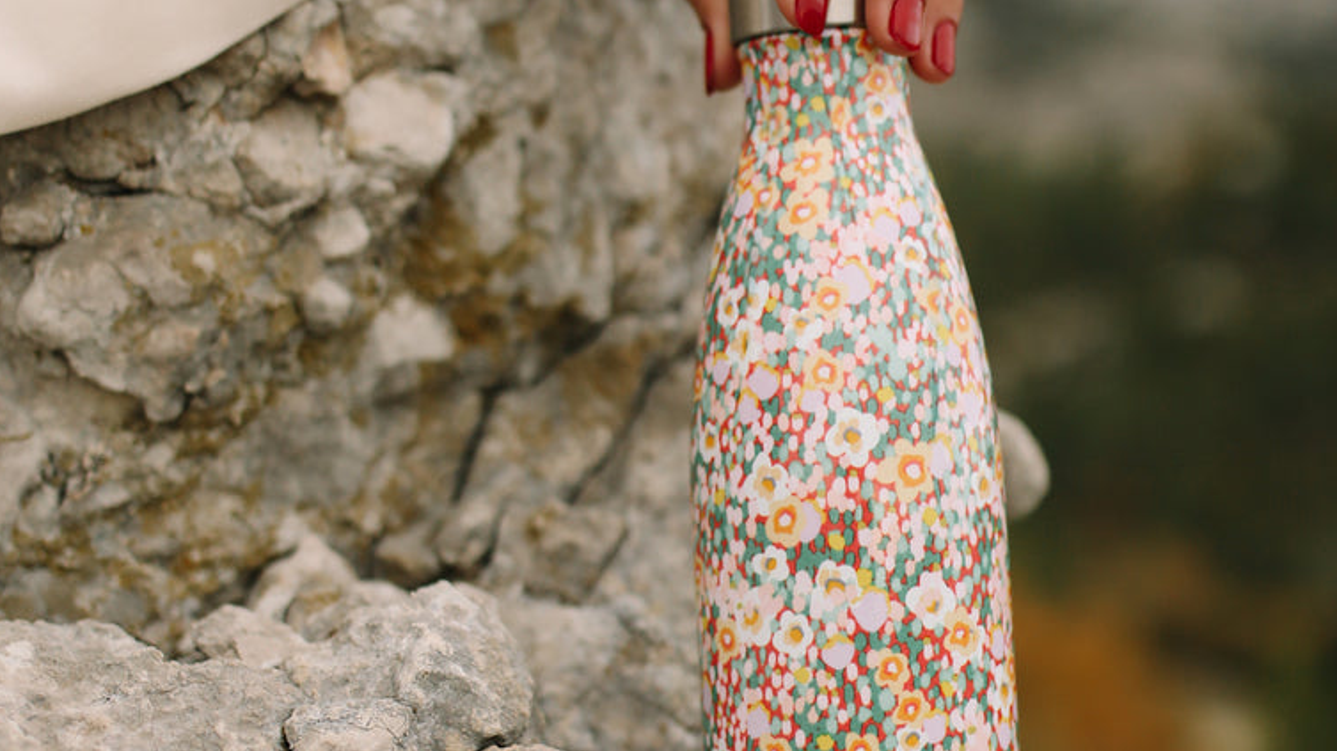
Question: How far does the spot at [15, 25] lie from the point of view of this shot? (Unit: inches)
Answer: 18

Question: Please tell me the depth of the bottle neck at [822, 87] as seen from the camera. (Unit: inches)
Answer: 19

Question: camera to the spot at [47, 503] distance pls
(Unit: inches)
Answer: 20

